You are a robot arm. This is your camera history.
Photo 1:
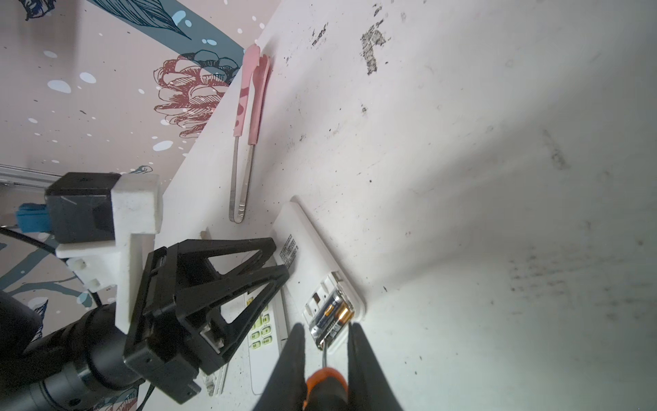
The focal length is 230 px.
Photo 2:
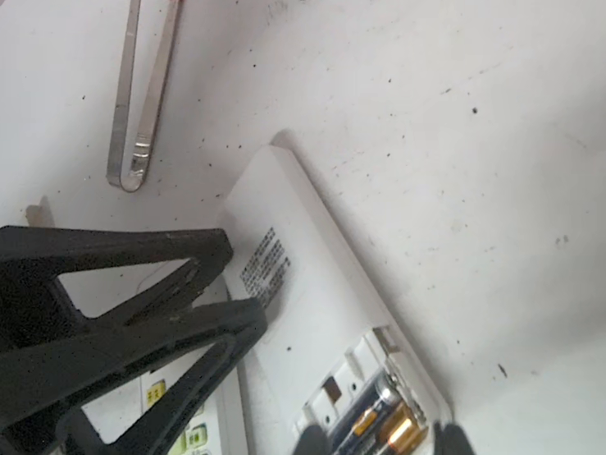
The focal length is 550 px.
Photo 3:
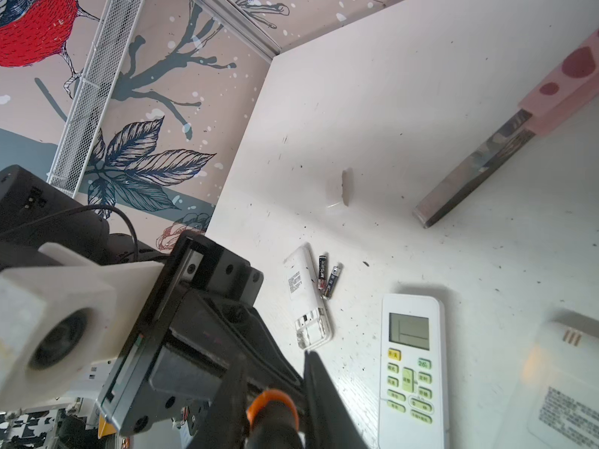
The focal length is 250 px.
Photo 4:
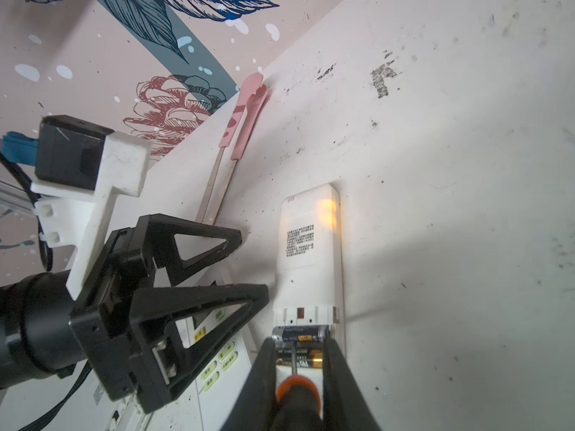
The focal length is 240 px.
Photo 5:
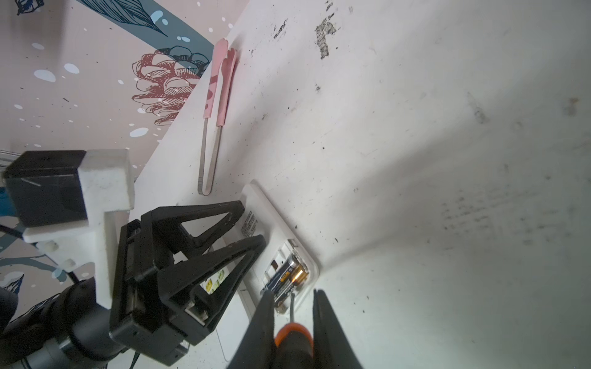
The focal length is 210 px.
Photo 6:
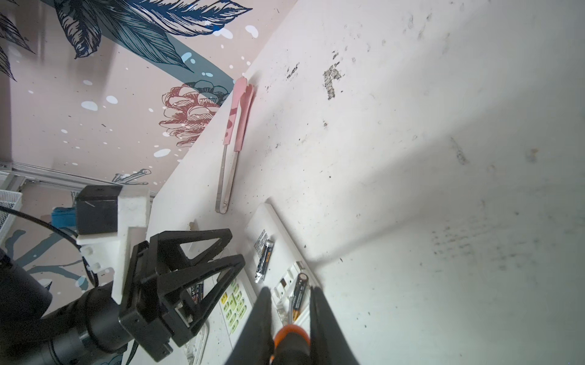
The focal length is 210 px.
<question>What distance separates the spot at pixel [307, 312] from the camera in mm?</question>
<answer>around 186 mm</answer>
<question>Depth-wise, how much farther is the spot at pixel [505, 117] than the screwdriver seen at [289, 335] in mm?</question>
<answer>around 62 mm</answer>
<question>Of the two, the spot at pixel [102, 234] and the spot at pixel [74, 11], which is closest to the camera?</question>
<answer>the spot at pixel [102, 234]</answer>
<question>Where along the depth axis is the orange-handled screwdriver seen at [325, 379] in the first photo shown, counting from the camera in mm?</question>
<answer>around 66 mm</answer>
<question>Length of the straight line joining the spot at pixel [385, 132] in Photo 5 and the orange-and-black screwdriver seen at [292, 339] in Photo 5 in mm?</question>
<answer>around 136 mm</answer>
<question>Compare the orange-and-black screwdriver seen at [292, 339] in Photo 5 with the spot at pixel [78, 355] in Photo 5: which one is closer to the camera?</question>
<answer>the orange-and-black screwdriver seen at [292, 339] in Photo 5</answer>
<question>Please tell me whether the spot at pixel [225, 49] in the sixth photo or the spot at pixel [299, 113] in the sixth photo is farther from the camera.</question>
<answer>the spot at pixel [225, 49] in the sixth photo</answer>
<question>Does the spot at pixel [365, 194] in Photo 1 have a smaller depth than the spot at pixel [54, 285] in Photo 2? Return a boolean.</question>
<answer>true</answer>
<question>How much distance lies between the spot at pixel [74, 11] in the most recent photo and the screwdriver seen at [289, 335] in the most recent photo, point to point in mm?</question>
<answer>around 602 mm</answer>
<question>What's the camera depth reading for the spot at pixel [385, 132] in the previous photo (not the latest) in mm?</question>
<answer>around 152 mm</answer>
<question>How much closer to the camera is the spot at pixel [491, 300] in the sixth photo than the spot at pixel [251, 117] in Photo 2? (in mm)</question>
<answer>154 mm</answer>
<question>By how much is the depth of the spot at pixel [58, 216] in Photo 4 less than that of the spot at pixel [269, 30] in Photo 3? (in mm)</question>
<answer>509 mm</answer>
